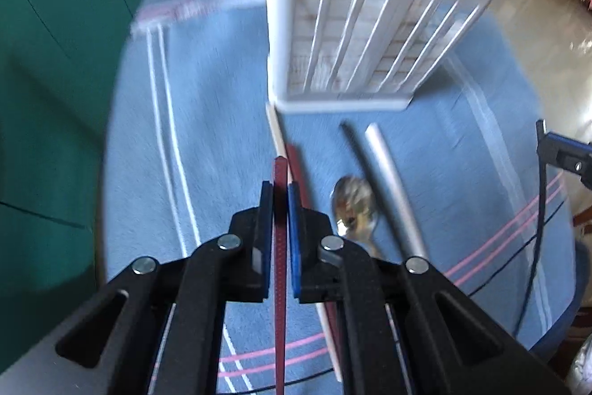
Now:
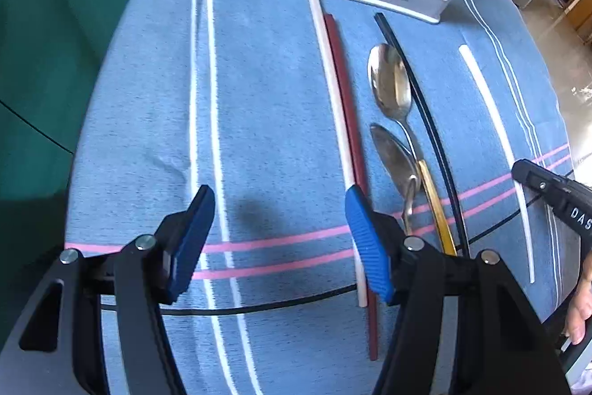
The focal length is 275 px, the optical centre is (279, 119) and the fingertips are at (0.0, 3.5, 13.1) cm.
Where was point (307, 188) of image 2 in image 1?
[287, 313]
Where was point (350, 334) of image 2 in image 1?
out of view
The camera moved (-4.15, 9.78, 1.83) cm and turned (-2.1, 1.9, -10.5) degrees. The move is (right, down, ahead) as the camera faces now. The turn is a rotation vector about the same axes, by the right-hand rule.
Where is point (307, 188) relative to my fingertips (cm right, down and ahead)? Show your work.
Match in image 1: (287, 313)
Lens distortion: too large to triangulate
Estimated depth: about 15.5 cm
Right of the camera = (x - centre x) * depth / focal length = (307 - 279) * 15.5 / 275 = 1.6 cm
Down from the camera = (y - centre y) * depth / focal length = (188 - 119) * 15.5 / 275 = 3.9 cm
Offset = (right, down, depth) - fingertips = (1.6, 3.9, 15.5) - (0.0, 3.5, 13.1) = (1.6, 0.4, 2.4) cm
Would closing now pinch that exact spot? no
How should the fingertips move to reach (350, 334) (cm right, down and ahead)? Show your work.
Match in image 1: out of view, so can't triangulate
Estimated depth: about 11.9 cm
Right of the camera: about 4.2 cm
Down from the camera: about 12.5 cm
Offset = (right, down, depth) - fingertips = (4.2, 12.5, 11.9) - (0.0, 3.5, 13.1) = (4.2, 9.0, -1.2) cm
Would closing now pinch that exact spot? no
